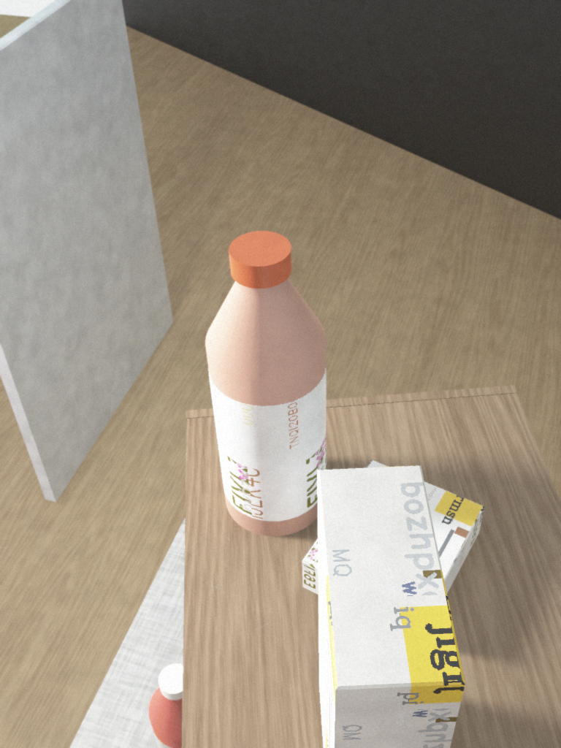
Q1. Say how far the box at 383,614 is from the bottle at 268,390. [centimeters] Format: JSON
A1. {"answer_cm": 17.2}

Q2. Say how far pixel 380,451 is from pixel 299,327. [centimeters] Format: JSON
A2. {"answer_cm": 16.5}

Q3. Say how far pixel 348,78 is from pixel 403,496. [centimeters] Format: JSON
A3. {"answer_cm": 383.6}

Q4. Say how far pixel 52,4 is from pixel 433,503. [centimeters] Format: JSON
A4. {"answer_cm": 184.9}

